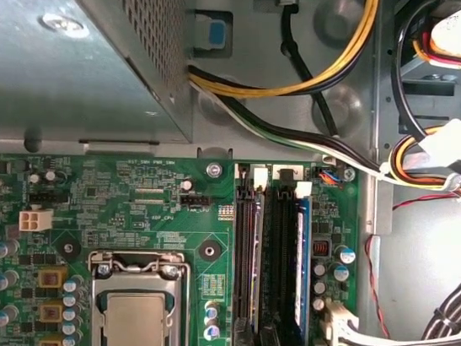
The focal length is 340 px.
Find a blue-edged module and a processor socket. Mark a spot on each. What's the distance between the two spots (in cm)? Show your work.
Blue-edged module: at (302, 259), depth ≈ 15.8 cm
Processor socket: at (136, 313), depth ≈ 17.4 cm
Difference across the image ≈ 8.9 cm
Depth difference = 17.4 − 15.8 = 1.6 cm
Total distance = √(difference across the image² + depth difference²) = √(8.9² + 1.6²) = 9.0 cm
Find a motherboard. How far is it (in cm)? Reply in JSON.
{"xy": [134, 207], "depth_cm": 17.8}
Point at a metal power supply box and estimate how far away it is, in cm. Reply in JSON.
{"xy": [75, 64], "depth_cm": 6.6}
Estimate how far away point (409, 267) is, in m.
0.199
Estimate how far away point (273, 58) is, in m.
0.189
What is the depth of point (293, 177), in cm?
16.7
